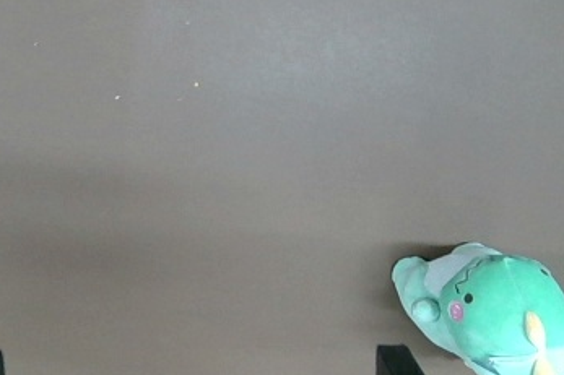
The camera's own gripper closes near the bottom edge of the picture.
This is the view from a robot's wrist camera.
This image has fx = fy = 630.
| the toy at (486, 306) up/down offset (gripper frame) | 117 mm down |
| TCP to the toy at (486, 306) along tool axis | 318 mm |
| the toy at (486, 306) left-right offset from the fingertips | 214 mm to the right |
